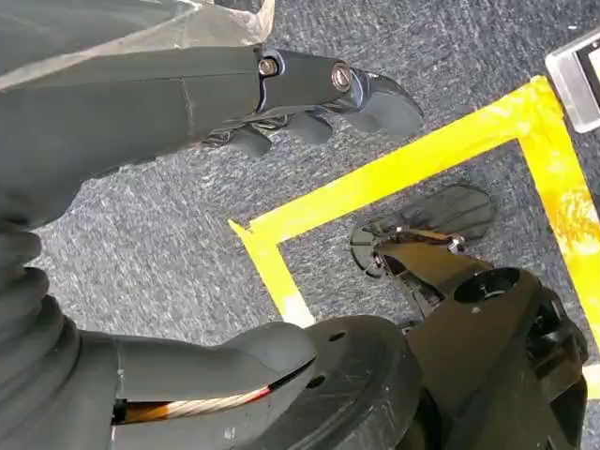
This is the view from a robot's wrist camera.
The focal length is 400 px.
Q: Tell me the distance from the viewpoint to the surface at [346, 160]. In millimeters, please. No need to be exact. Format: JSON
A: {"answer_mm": 672}
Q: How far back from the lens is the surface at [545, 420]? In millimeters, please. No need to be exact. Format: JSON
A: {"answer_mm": 201}
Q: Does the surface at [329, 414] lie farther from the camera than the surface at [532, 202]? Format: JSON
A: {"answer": false}
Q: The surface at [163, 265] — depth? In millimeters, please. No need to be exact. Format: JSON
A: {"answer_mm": 857}
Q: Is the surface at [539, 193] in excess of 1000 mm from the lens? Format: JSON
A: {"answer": false}
